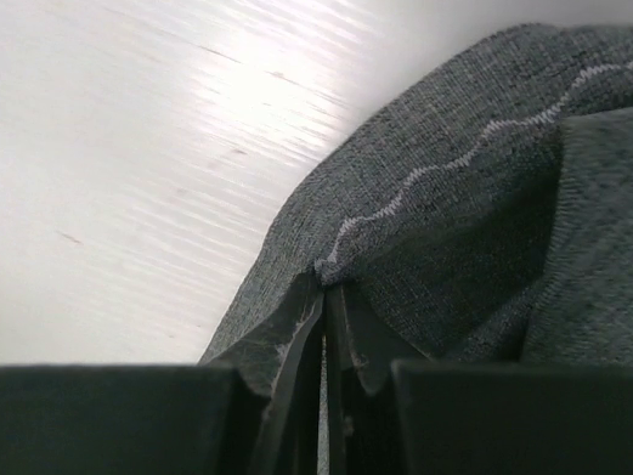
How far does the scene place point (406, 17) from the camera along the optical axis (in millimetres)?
109

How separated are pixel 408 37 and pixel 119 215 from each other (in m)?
0.106

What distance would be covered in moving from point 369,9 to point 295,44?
0.020m

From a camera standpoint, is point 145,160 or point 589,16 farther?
point 145,160

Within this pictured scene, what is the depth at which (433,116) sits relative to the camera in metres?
0.115

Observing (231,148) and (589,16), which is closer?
(589,16)

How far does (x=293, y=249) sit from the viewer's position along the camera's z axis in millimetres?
141

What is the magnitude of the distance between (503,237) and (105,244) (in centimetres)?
12.9

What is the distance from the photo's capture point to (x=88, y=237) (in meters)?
0.166

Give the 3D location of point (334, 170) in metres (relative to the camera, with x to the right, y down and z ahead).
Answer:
(0.005, -0.018, 0.130)

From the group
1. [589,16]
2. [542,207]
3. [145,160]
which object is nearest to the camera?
[589,16]

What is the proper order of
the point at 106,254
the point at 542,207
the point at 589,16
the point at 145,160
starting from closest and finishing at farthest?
the point at 589,16, the point at 542,207, the point at 145,160, the point at 106,254

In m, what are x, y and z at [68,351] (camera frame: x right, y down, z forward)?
(-0.102, 0.047, 0.200)

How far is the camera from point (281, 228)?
144 mm

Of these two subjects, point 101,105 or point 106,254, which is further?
point 106,254

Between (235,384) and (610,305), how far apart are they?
12.2cm

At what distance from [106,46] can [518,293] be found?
0.133 m

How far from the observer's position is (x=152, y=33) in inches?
4.87

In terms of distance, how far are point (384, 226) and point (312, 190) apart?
0.023 m

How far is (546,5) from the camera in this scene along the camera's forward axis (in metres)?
0.102

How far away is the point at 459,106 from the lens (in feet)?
0.368

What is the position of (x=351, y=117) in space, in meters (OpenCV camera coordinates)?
(0.009, -0.032, 0.125)

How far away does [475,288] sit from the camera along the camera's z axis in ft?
0.445
